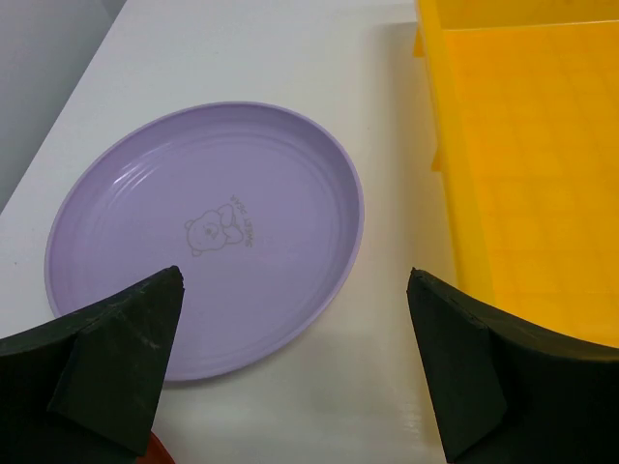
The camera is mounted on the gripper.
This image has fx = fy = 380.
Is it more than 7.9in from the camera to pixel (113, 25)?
yes

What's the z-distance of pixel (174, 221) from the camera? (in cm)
About 27cm.

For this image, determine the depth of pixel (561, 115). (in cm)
The camera is 28cm from pixel (561, 115).

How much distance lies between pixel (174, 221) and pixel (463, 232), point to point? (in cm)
Roughly 19cm in a straight line.

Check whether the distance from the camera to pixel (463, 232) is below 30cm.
yes

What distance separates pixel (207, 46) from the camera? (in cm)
It's roughly 38cm from the lens.

